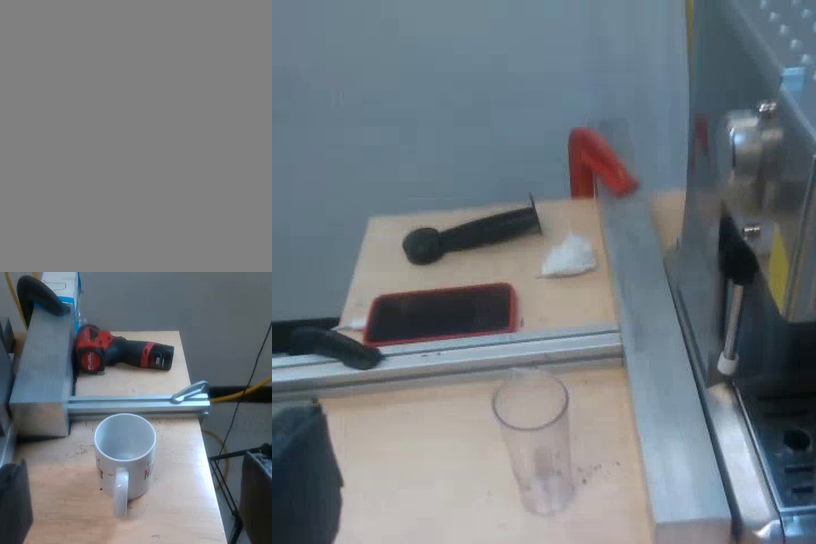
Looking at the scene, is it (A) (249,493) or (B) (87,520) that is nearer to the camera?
(A) (249,493)

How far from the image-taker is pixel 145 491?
1.608ft

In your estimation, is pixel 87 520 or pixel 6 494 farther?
pixel 87 520

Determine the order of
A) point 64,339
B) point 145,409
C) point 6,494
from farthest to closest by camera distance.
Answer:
point 64,339
point 145,409
point 6,494

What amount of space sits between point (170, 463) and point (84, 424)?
0.162 meters

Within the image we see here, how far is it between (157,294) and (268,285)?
0.394 metres

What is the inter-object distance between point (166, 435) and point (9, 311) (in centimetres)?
93.6

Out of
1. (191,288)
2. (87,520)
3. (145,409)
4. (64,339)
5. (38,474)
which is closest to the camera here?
(87,520)

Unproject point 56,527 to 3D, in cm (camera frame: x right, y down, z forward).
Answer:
(-10.5, 15.8, 45.7)

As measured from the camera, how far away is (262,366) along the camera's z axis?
1.503 metres

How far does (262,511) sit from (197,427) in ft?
1.626

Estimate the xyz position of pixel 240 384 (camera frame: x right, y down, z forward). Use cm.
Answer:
(47.5, -10.7, 158.6)

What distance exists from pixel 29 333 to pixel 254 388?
0.688 meters

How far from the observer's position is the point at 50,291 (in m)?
0.688

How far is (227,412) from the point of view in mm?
1654

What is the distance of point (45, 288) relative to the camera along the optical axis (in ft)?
2.247

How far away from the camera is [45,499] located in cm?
48.6

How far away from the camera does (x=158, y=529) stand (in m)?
0.456

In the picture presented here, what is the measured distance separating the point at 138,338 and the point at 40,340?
0.755 feet

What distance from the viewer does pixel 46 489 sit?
498 millimetres

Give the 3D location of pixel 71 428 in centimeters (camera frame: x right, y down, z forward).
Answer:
(-10.9, 3.5, 57.9)

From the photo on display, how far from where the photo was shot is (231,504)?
1.280 metres

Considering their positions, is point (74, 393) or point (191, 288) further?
point (191, 288)
